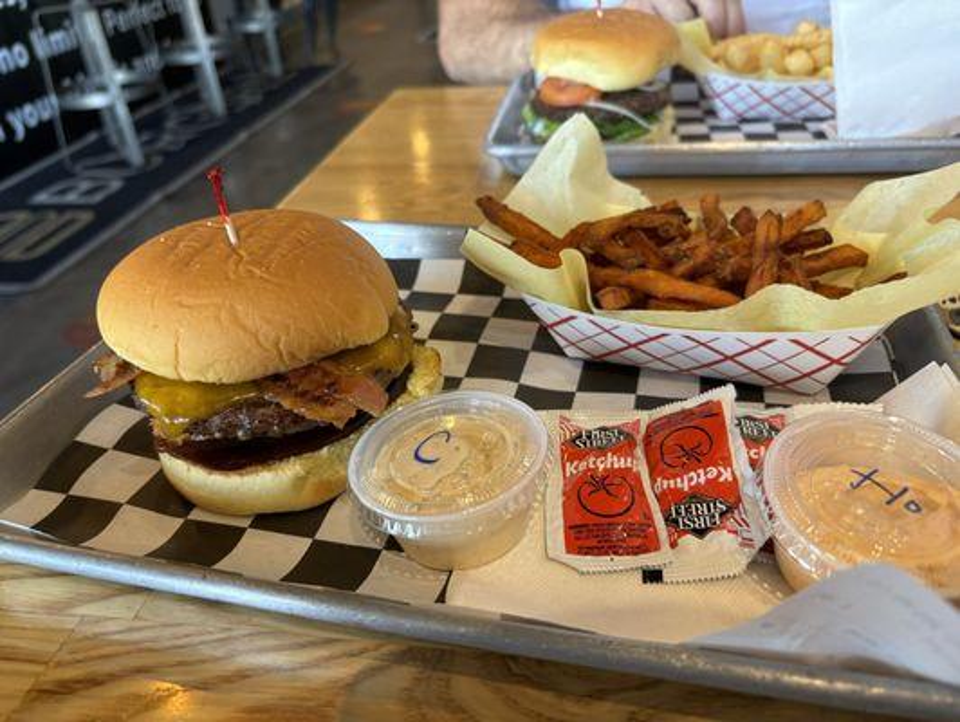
Report the depth value at the paper food basket seen at (738, 329).
A: 0.44 metres
B: 0.28 metres
C: 0.18 metres
Answer:
A
How far does the camera sit from the top bun seen at (246, 298)?
A: 0.41 metres
B: 0.28 metres
Answer:
A
Would point (257, 320) be farther from the viewpoint than point (655, 262)?
A: No
B: Yes
Answer:
A
